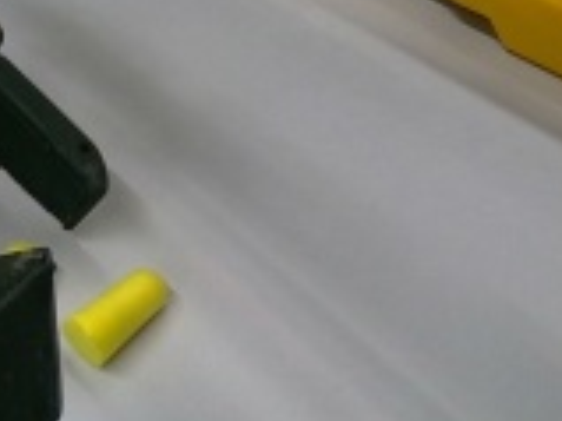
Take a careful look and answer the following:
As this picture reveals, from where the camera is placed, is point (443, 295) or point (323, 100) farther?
point (323, 100)

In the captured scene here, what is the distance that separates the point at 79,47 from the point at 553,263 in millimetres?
172

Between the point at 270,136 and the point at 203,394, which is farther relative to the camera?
the point at 270,136

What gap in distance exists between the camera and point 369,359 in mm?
170

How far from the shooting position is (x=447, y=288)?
18.4 centimetres

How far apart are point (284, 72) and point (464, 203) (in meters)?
0.080

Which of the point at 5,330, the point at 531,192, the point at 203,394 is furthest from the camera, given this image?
the point at 531,192

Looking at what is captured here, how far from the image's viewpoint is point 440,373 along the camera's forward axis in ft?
0.546

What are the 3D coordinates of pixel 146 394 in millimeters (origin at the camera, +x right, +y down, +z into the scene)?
(-29, 40, 165)

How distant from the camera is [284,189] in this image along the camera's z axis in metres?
0.211

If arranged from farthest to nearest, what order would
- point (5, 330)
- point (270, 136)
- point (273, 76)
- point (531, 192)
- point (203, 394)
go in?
1. point (273, 76)
2. point (270, 136)
3. point (531, 192)
4. point (203, 394)
5. point (5, 330)

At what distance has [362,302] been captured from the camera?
0.595ft

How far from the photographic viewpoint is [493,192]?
20.8 centimetres

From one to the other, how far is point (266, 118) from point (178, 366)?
0.298 ft

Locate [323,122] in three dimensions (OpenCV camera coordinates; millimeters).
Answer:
(13, -27, 233)

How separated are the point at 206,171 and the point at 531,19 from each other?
4.55 inches

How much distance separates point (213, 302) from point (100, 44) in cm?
12.5

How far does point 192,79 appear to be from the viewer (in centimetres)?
25.1

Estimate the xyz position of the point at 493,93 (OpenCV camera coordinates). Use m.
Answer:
(0.067, -0.037, 0.241)

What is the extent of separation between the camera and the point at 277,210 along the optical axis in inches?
8.07

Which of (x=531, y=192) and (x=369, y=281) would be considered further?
(x=531, y=192)

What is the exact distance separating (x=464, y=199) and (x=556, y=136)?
0.042 meters

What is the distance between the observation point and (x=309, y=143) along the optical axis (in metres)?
0.225
